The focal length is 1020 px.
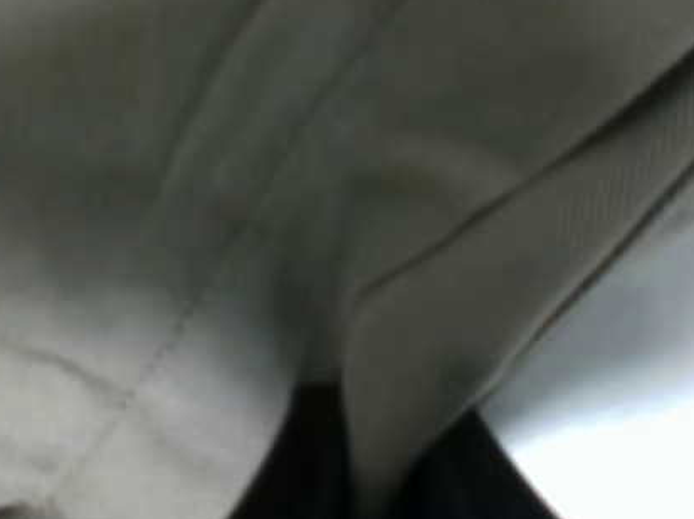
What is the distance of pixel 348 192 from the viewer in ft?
0.36

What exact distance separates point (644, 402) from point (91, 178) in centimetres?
6.6

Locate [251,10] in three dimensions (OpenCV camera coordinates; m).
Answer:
(-0.010, -0.025, 0.101)

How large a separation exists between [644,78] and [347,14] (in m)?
0.03

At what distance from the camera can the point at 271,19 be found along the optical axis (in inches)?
3.99

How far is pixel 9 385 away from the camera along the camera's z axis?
0.12m

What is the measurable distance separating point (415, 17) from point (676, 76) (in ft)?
0.09

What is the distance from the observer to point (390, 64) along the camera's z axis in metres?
0.10

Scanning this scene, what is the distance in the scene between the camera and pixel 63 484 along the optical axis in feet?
0.42

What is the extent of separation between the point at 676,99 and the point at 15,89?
2.59 inches

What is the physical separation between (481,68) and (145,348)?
0.05 m

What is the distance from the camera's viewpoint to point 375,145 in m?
0.11

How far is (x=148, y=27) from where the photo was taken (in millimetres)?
101

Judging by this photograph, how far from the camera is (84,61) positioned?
102mm

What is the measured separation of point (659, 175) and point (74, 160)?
6.0cm

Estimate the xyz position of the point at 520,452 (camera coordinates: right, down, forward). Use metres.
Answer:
(0.020, 0.023, 0.122)

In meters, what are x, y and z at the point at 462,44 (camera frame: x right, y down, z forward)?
(0.012, -0.022, 0.102)

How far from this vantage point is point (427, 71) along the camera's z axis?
0.10m
